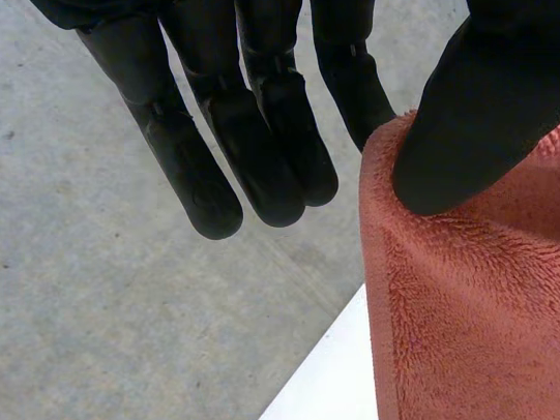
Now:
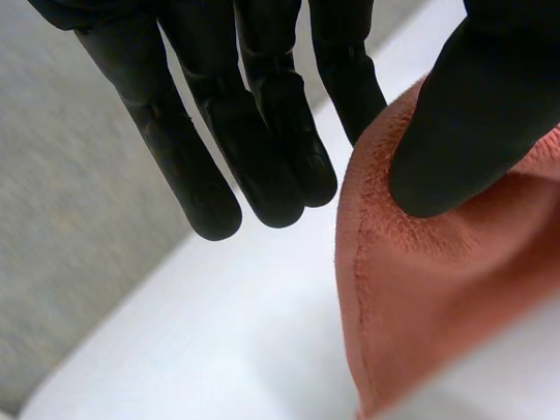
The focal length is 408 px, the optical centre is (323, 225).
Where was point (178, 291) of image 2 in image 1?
out of view
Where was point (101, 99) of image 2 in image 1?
[153, 283]
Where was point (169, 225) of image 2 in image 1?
[226, 413]
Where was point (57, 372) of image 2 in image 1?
out of view
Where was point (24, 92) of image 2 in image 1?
[76, 288]
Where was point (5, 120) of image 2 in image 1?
[55, 321]
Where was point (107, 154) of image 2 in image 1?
[157, 341]
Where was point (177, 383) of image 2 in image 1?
out of view
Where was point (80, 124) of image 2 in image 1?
[130, 313]
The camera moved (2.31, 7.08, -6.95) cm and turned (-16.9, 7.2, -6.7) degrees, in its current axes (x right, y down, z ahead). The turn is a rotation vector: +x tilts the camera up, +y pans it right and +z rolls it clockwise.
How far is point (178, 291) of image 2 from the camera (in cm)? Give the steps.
In image 1: out of view, so can't triangulate
Depth by eye ~ 55.7 cm
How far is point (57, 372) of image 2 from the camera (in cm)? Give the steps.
In image 1: out of view, so can't triangulate
Depth by eye ~ 60.8 cm
